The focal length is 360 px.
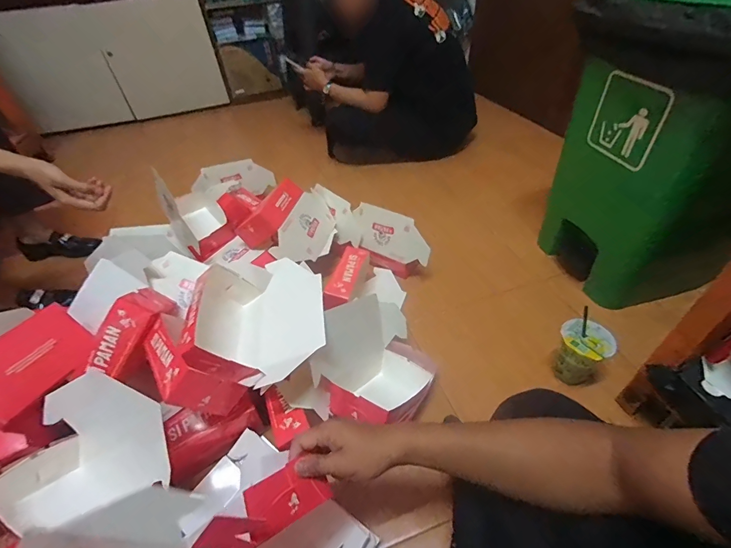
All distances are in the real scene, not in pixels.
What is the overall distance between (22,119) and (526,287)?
2.229m

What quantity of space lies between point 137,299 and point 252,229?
31.2 cm

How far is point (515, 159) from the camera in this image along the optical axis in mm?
1530

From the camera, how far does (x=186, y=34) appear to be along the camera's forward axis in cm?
190.7

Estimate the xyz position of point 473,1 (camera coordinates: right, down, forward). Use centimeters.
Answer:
(58.5, -148.4, 194.9)

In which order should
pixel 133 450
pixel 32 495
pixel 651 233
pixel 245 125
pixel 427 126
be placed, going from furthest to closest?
pixel 245 125 > pixel 427 126 > pixel 651 233 > pixel 133 450 > pixel 32 495

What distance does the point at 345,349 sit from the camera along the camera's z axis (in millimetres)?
665

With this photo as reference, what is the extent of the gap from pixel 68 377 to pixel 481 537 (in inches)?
27.92

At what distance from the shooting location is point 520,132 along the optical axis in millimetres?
1675

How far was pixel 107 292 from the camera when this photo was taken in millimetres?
689

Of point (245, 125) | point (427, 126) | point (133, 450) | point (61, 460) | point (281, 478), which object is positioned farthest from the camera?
point (245, 125)

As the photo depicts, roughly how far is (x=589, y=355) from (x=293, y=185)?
0.781 m

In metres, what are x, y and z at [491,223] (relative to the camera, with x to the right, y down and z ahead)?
(0.413, -0.166, 1.170)

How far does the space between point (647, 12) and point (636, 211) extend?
43.8 cm

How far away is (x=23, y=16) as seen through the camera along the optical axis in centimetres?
154.5

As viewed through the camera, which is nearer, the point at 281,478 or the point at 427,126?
the point at 281,478

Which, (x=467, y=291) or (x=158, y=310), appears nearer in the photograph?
(x=158, y=310)

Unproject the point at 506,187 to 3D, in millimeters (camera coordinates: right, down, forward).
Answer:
(549, -335, 1392)

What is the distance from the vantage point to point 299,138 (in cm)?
173.7

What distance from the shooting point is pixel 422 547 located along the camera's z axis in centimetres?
56.6

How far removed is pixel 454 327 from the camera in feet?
2.892

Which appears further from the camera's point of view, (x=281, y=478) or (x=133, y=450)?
(x=133, y=450)

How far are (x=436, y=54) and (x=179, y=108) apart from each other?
155.7 centimetres
